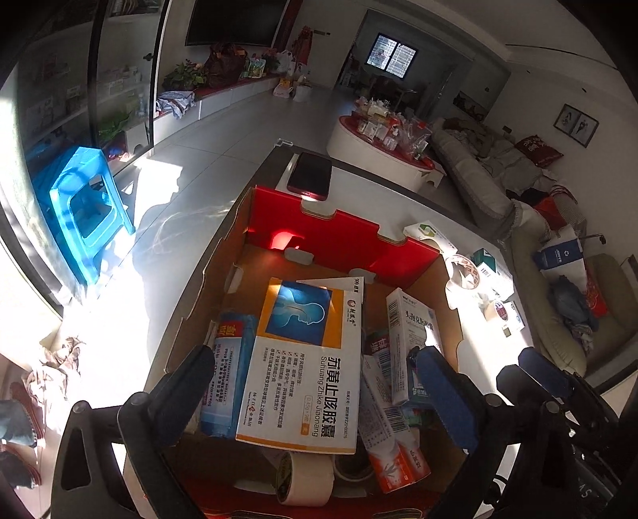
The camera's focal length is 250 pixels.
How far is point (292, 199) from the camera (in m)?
0.234
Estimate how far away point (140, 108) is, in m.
0.813
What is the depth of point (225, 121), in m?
1.619
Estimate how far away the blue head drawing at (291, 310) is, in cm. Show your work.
Actual size: about 3.7 cm
Edges: (275, 304), (321, 321)
Size in pixels = sqrt((321 - 275)^2 + (321 - 304)^2) = 49 px
Depth = focal length * actual size / size in pixels = 250 * 3.7 / 49 = 18.9 cm
